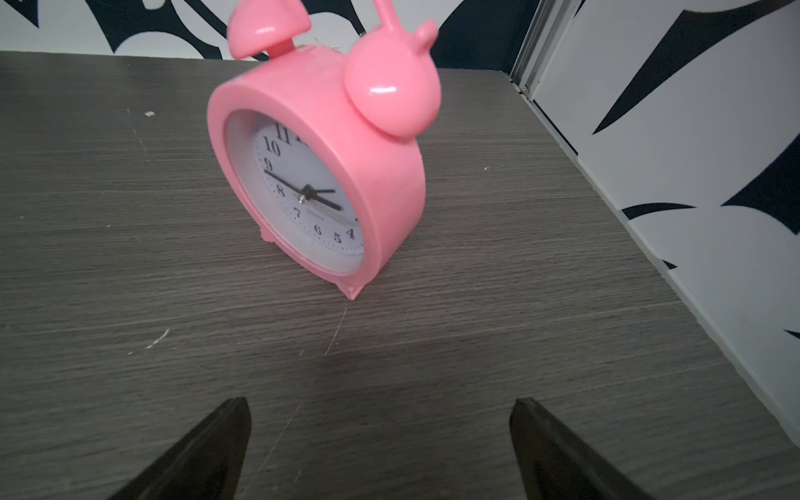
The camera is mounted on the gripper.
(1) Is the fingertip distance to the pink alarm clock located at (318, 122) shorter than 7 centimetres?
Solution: No
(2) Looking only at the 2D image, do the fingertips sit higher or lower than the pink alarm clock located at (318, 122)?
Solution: Lower
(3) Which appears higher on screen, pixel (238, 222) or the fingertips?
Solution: Pixel (238, 222)
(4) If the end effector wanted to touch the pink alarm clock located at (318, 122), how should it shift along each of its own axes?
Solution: Left by 2.4 centimetres; up by 8.2 centimetres; forward by 3.5 centimetres
